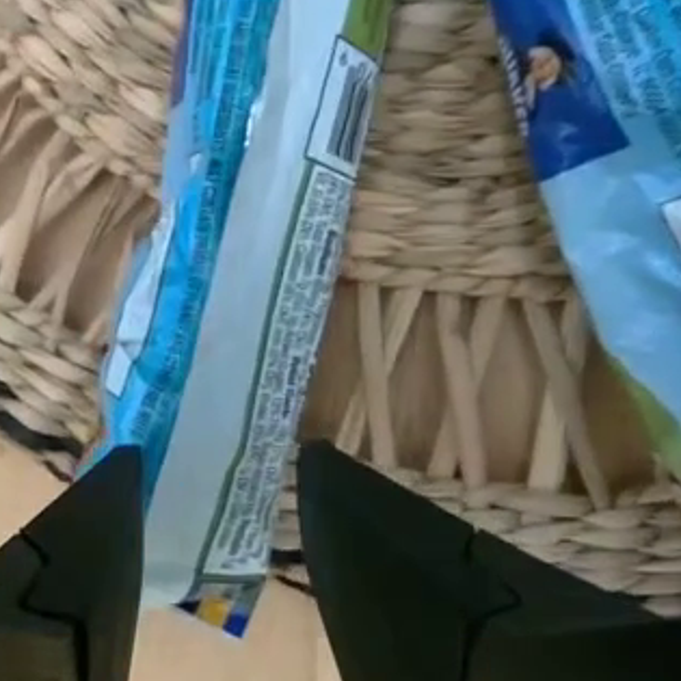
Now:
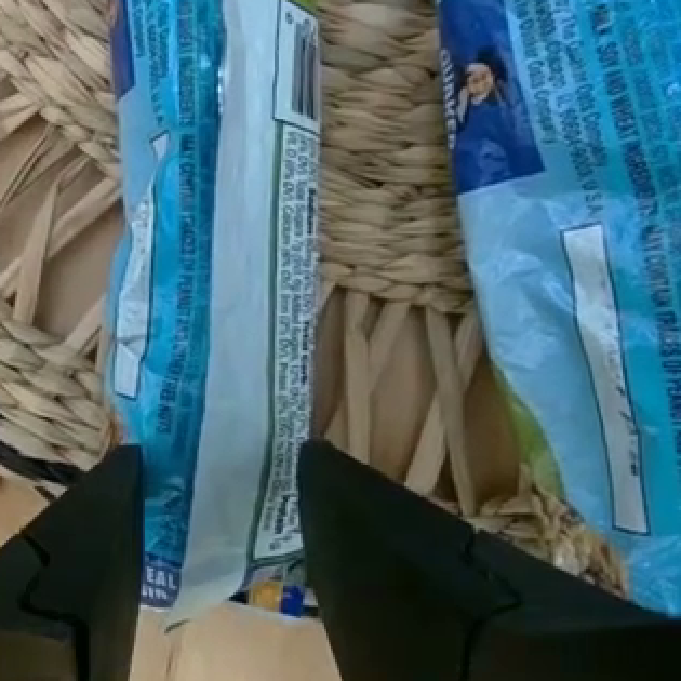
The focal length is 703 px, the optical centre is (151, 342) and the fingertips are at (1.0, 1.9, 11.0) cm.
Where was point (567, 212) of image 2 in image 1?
[663, 184]
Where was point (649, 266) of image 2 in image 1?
out of view
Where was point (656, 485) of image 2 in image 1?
out of view
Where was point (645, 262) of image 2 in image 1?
out of view
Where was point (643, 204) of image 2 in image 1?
out of view
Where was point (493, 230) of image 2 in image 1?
[584, 213]
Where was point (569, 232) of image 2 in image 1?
[669, 204]
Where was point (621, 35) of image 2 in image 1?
out of view
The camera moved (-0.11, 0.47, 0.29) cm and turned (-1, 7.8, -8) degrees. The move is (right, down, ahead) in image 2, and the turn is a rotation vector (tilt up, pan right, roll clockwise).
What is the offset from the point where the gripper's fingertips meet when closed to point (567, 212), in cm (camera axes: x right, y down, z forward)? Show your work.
Same point in image 1: (663, 184)
Lens distortion: small
Without the rotation = (663, 184) rotated by (1, -7.8, 8) degrees = (546, 246)
Shift in y = 246 - 212 = 34 px
Pixels from centre = 246 - 342 = -96 px
Depth = (focal length * move down - pixels from centre * move ahead) / shift = (703 * 0.47 - (-96) * 0.29) / 34 = (330.41 - (-27.84)) / 34 = 358.25 / 34 = 10.5 cm
Right of the camera = (x - centre x) * depth / focal length = (567 - 151) * 10.5 / 703 = 6.2 cm
Down from the camera = (y - centre y) * depth / focal length = (212 - 342) * 10.5 / 703 = -1.9 cm
Offset = (right, down, depth) - fingertips = (6.2, -1.9, 10.5) - (1.0, 1.9, 11.0) = (5.2, -3.8, -0.5) cm
Would the fingertips close on that exact spot? no
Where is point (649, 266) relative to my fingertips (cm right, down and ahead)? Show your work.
Same point in image 1: out of view, so can't triangulate
Depth by eye: about 9.5 cm
Right of the camera = (x - centre x) * depth / focal length = (649 - 151) * 9.5 / 703 = 6.7 cm
Down from the camera = (y - centre y) * depth / focal length = (266 - 342) * 9.5 / 703 = -1.0 cm
Offset = (right, down, depth) - fingertips = (6.7, -1.0, 9.5) - (1.0, 1.9, 11.0) = (5.7, -2.9, -1.5) cm
Would the fingertips close on that exact spot? no
